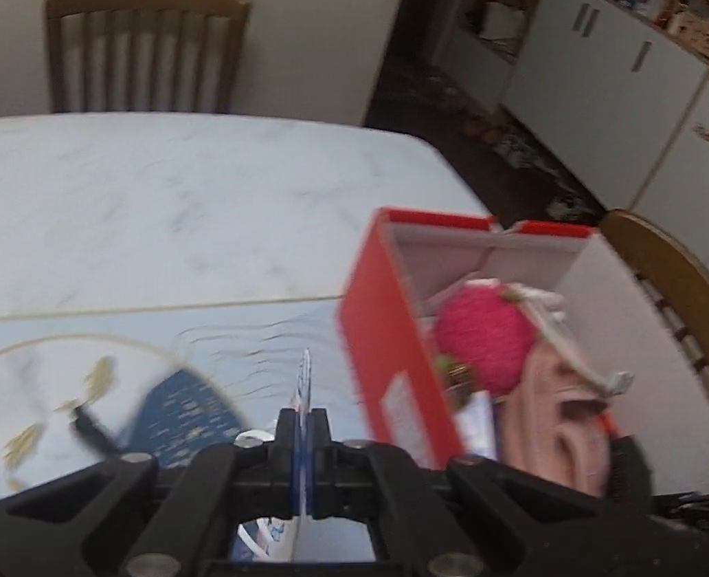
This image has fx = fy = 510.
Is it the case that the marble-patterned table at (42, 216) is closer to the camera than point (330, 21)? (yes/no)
Yes
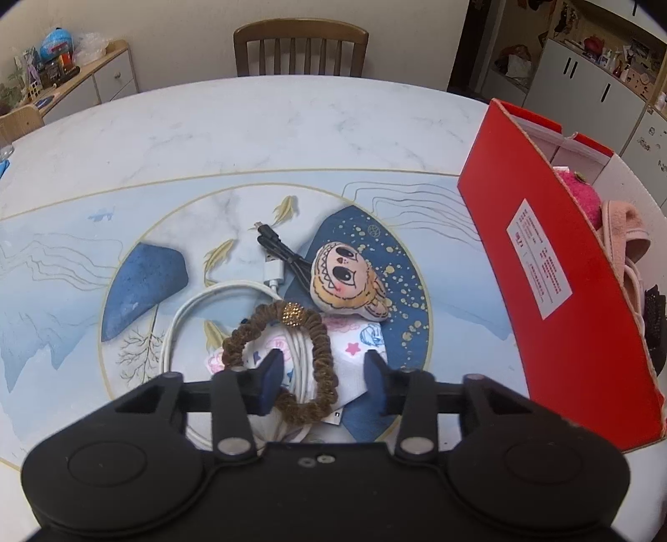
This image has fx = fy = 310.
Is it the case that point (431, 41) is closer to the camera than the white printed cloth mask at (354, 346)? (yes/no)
No
